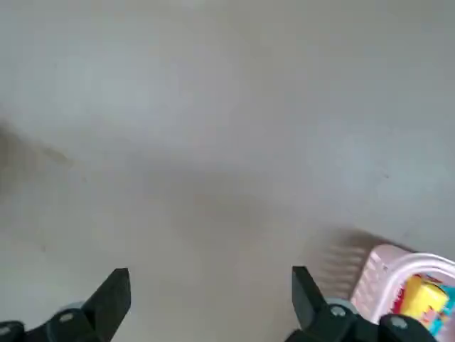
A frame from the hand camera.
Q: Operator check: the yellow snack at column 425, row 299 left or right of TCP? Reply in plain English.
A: Relative to the gripper, the yellow snack at column 425, row 299 is on the right.
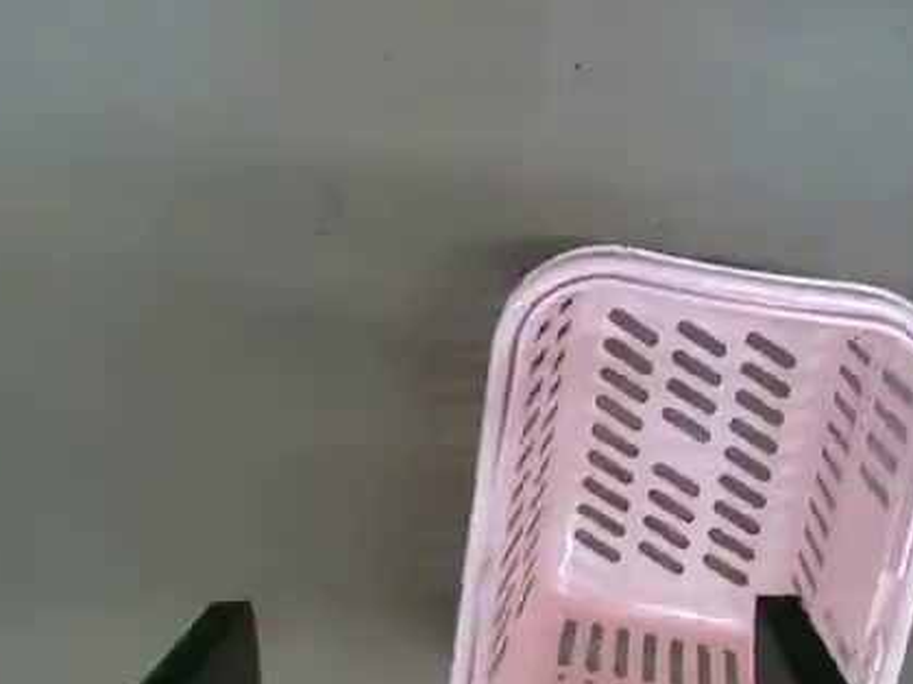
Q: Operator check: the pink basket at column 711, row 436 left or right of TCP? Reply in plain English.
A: Relative to the gripper, the pink basket at column 711, row 436 is on the right.
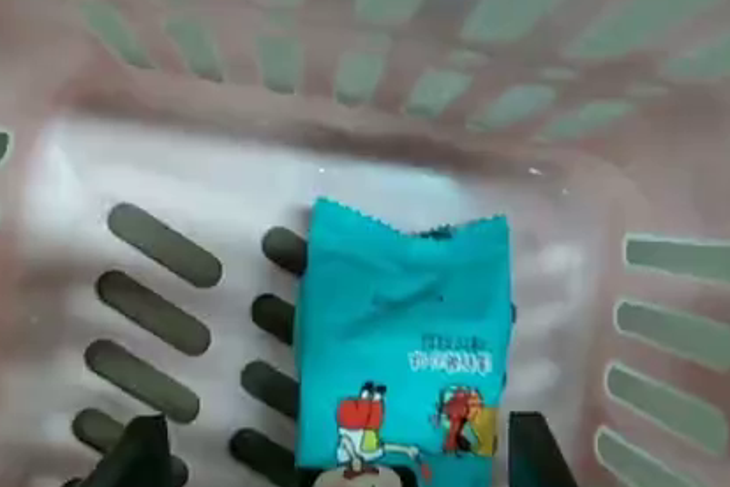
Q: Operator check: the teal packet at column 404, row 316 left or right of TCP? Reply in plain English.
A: Relative to the gripper, the teal packet at column 404, row 316 is on the right.
